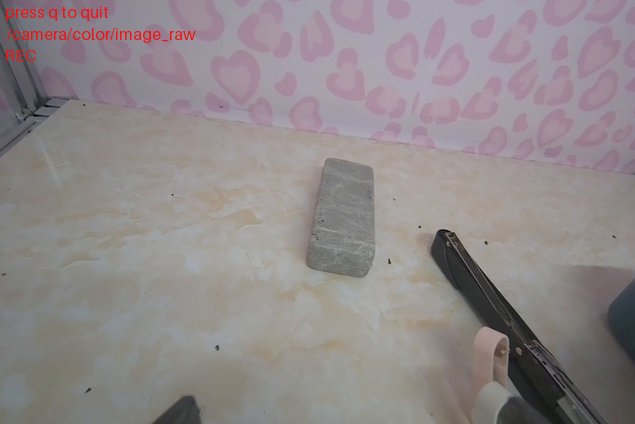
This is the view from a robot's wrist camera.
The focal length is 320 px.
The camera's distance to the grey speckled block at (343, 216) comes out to 0.337m.
